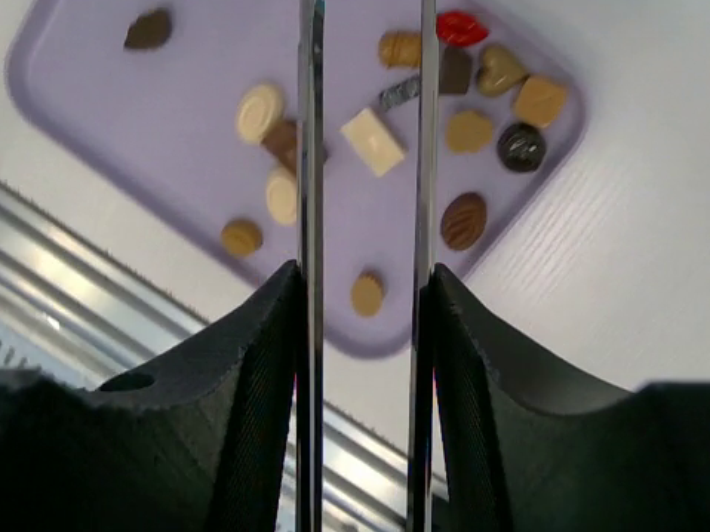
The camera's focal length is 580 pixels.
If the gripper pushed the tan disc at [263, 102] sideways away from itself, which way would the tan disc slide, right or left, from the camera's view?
left
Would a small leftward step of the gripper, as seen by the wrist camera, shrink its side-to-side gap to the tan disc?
yes
